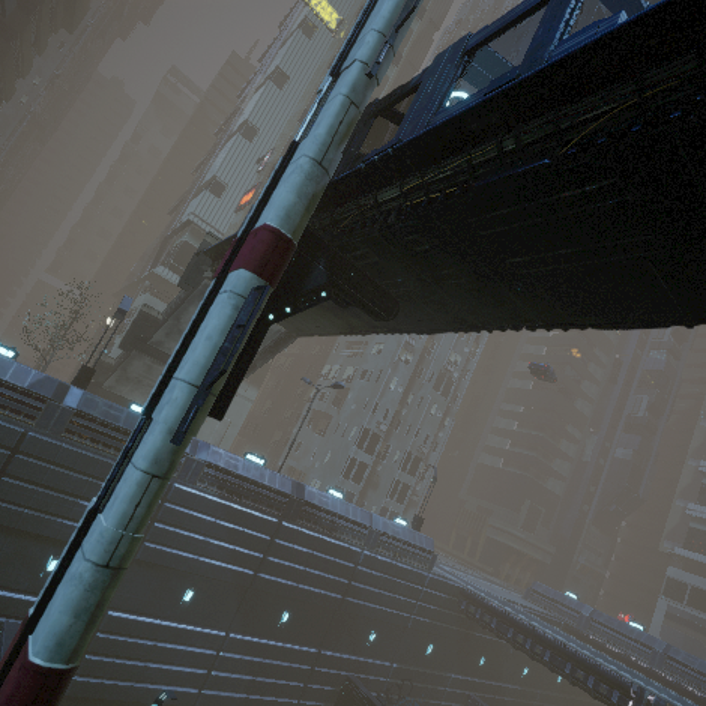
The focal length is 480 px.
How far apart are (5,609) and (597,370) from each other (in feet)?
227

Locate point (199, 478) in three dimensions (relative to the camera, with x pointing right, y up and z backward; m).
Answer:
(-7.35, -6.09, -23.05)

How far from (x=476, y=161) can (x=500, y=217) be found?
98cm

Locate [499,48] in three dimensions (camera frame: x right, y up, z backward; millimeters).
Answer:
(17553, 35771, -59727)

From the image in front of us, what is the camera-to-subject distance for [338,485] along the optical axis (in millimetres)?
43269

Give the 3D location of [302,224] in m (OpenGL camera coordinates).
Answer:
(-1.05, 2.71, -10.70)

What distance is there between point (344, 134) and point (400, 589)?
27.0 m

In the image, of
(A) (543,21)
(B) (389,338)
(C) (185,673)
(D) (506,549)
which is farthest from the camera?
(D) (506,549)

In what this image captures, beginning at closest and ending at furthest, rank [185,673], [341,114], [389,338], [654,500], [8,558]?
1. [341,114]
2. [8,558]
3. [185,673]
4. [389,338]
5. [654,500]

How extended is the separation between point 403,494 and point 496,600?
17165 mm

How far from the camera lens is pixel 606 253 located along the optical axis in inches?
309

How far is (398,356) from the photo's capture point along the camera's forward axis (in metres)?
46.9

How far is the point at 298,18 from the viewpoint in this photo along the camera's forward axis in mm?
51445

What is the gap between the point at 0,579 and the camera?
18.8 meters

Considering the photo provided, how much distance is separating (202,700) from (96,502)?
19.6 m

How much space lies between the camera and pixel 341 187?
11.1 metres

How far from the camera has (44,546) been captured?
19564mm

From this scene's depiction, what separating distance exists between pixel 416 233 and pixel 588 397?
2570 inches

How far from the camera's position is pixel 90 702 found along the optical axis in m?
20.3

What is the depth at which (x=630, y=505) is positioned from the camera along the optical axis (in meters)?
62.4

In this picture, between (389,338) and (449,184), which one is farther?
(389,338)

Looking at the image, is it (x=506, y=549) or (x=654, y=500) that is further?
(x=654, y=500)
